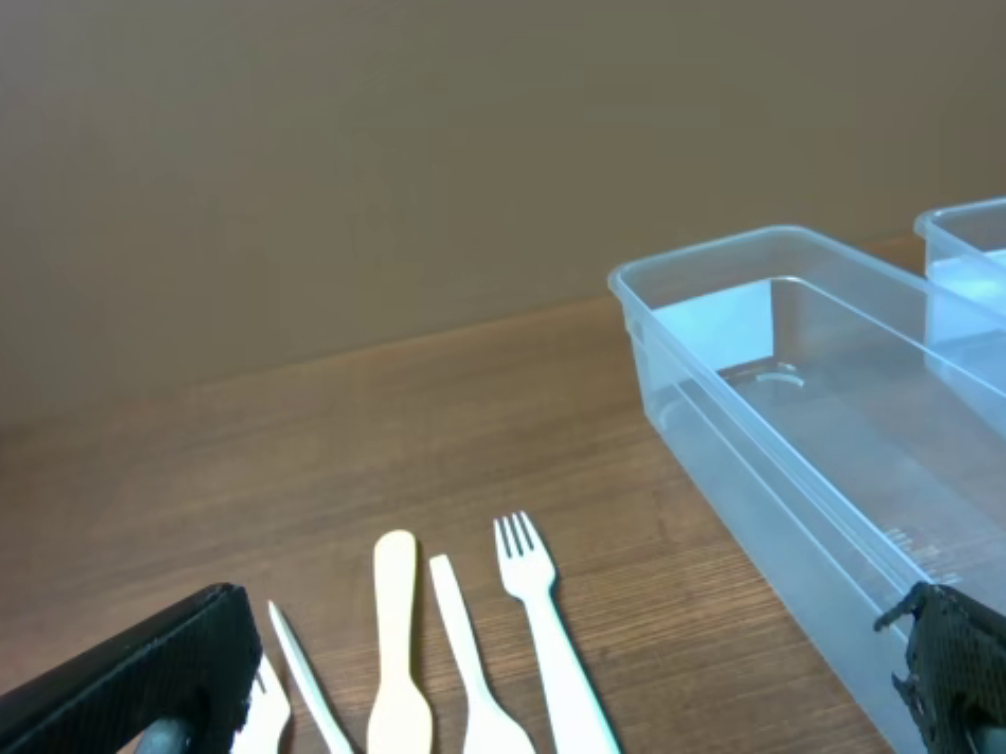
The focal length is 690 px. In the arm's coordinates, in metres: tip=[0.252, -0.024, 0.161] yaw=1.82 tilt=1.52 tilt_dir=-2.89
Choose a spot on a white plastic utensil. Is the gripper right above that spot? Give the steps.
White plastic utensil: pixel (488, 723)
Going straight down, the gripper lands: below the picture
Error right in the picture ≈ -0.066 m
Error up in the picture ≈ 0.107 m
Picture right, in the arm's axes = (cos(yaw), sin(yaw)) = (cos(1.82), sin(1.82)) = (-0.247, 0.969)
Picture up, in the arm's axes = (-sin(yaw), cos(yaw)) = (-0.969, -0.247)
Move = error right · picture right + error up · picture up = -0.066 · (-0.247, 0.969) + 0.107 · (-0.969, -0.247) = (-0.087, -0.090) m
New position = tip + move = (0.252, -0.024) + (-0.087, -0.090) = (0.165, -0.114) m
Length of the move = √((-0.087)² + (-0.090)²) = 0.125 m
Lined up (within 0.02 m)? 0.125 ≥ 0.02, so no
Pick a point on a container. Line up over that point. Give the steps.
Container: pixel (884, 437)
Going straight down, the gripper lands: below the picture
Error right in the picture ≈ 0.150 m
Error up in the picture ≈ 0.263 m
Picture right, in the arm's axes = (cos(yaw), sin(yaw)) = (cos(1.82), sin(1.82)) = (-0.247, 0.969)
Picture up, in the arm's axes = (-sin(yaw), cos(yaw)) = (-0.969, -0.247)
Move = error right · picture right + error up · picture up = 0.150 · (-0.247, 0.969) + 0.263 · (-0.969, -0.247) = (-0.292, 0.080) m
New position = tip + move = (0.252, -0.024) + (-0.292, 0.080) = (-0.040, 0.056) m
Length of the move = √((-0.292)² + 0.080²) = 0.303 m
Already lined up (within 0.02 m)? 0.303 ≥ 0.02, so no
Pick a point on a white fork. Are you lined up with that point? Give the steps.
White fork: pixel (534, 572)
Going straight down, the gripper lands: below the picture
Error right in the picture ≈ -0.052 m
Error up in the picture ≈ 0.188 m
Picture right, in the arm's axes = (cos(yaw), sin(yaw)) = (cos(1.82), sin(1.82)) = (-0.247, 0.969)
Picture up, in the arm's axes = (-sin(yaw), cos(yaw)) = (-0.969, -0.247)
Move = error right · picture right + error up · picture up = -0.052 · (-0.247, 0.969) + 0.188 · (-0.969, -0.247) = (-0.169, -0.097) m
New position = tip + move = (0.252, -0.024) + (-0.169, -0.097) = (0.083, -0.121) m
Length of the move = √((-0.169)² + (-0.097)²) = 0.195 m
Lined up (within 0.02 m)? 0.195 ≥ 0.02, so no
